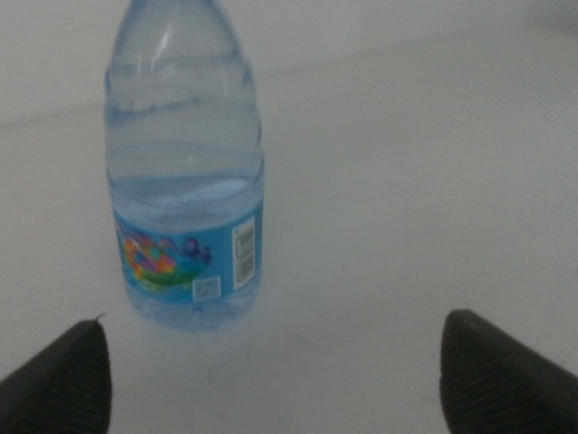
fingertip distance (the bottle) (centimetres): 10.5
